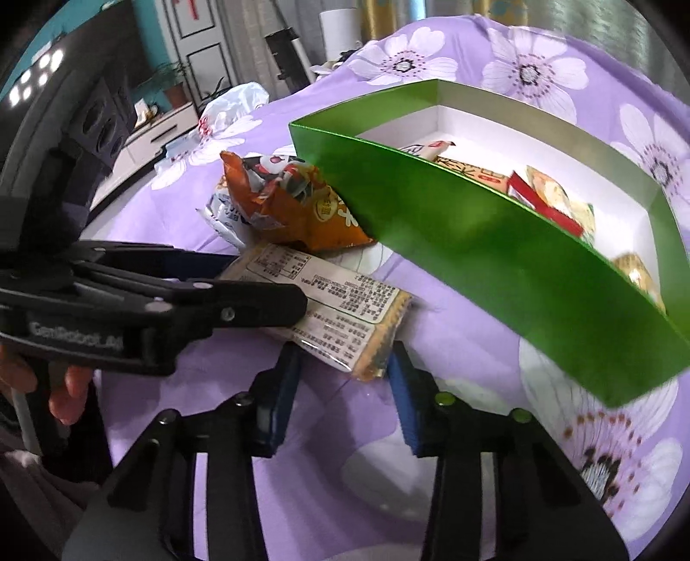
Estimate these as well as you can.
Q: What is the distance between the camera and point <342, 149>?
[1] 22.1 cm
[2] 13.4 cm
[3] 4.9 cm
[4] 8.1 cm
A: 2
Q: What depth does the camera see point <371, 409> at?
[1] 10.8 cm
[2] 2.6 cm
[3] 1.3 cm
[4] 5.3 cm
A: 1
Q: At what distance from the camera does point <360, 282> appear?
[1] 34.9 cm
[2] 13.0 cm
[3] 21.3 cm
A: 2
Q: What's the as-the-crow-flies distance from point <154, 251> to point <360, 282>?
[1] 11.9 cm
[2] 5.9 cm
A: 1
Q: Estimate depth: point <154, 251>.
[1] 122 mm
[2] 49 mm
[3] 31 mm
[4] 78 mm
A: 1
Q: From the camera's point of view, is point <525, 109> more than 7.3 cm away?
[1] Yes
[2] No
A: 1
